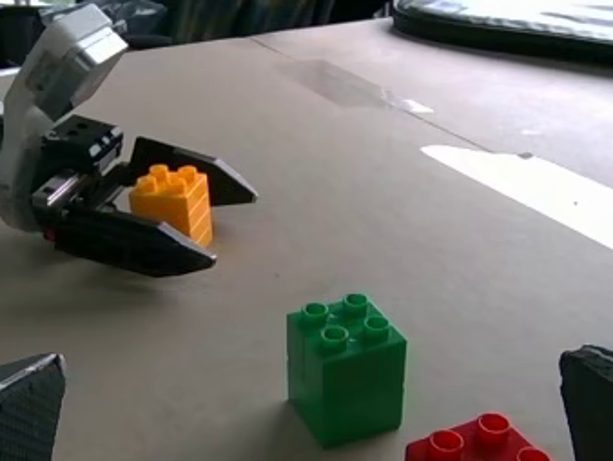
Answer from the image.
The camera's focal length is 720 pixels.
(1) Compute the depth difference, the point at (383, 11) minus the point at (133, 158).
Solution: 57.9 cm more distance.
(2) Compute the depth difference, the point at (486, 162) minus the point at (194, 200).
Solution: 12.7 cm more distance.
(3) Compute the depth difference, the point at (100, 44) minus the point at (303, 309).
Solution: 8.8 cm more distance.
(4) 70 cm — is the point at (477, 298) closer than that to the camera?
Solution: Yes
(5) Can you estimate how far the point at (383, 11) is from the point at (486, 162)?
Solution: The distance is about 54.7 cm.
